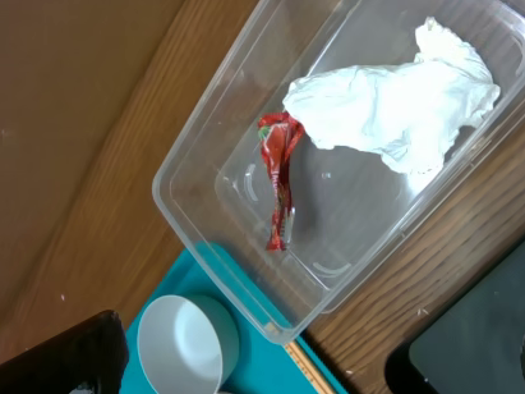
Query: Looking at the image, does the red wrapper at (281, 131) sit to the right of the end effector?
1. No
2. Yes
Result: 1
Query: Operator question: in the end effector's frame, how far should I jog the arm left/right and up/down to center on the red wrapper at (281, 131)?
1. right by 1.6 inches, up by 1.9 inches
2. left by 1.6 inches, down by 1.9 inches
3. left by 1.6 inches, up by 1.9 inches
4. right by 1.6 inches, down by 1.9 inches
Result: 2
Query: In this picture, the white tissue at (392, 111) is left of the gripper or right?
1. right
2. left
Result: 1
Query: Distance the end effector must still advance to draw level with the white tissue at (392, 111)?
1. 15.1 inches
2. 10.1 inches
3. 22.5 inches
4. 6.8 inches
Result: 2
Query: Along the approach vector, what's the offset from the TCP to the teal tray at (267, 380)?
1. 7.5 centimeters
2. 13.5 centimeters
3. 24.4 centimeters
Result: 3
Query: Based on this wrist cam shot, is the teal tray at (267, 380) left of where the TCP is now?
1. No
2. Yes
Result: 2
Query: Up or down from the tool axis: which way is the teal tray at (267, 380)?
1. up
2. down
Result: 2
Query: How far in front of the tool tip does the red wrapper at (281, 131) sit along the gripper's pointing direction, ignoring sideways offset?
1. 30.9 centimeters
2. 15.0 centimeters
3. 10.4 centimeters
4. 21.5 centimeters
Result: 1
